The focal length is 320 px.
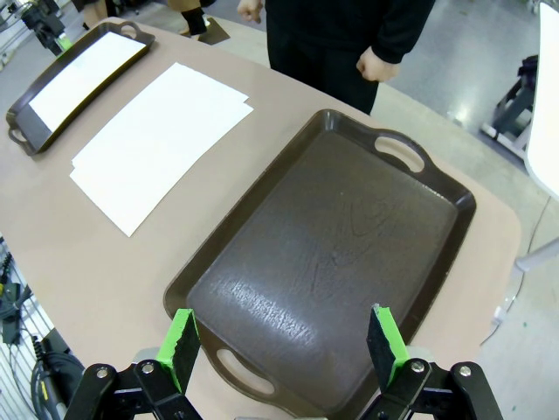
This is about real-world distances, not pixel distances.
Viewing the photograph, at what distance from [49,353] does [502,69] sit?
2342 mm

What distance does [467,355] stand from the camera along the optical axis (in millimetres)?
314

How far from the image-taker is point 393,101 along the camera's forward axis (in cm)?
144.5

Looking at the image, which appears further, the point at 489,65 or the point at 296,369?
the point at 489,65

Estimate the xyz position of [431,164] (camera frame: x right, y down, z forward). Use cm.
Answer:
(20.8, -7.3, 38.2)

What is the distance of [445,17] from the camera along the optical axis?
1.658 meters

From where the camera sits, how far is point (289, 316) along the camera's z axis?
1.133ft

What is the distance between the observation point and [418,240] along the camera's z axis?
369 mm

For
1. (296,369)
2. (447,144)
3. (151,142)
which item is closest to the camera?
(296,369)

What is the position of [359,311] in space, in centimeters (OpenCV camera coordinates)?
(9.8, 10.4, 34.5)

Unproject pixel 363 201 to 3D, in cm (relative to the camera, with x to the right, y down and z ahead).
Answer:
(11.4, -2.3, 38.9)

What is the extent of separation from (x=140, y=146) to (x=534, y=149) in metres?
0.703

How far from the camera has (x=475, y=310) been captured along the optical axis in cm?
33.3

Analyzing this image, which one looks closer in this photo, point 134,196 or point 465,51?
point 134,196

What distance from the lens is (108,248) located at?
0.402m

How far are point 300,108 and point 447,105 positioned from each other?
4.375ft

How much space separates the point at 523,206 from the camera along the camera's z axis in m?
1.150

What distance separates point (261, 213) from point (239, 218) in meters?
0.028

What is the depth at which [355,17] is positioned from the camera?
469 millimetres

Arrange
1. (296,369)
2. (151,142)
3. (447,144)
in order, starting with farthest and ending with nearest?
(447,144) > (151,142) > (296,369)

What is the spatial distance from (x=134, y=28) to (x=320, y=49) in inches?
16.28

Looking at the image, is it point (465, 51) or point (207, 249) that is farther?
point (465, 51)

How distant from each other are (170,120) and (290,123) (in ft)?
0.634
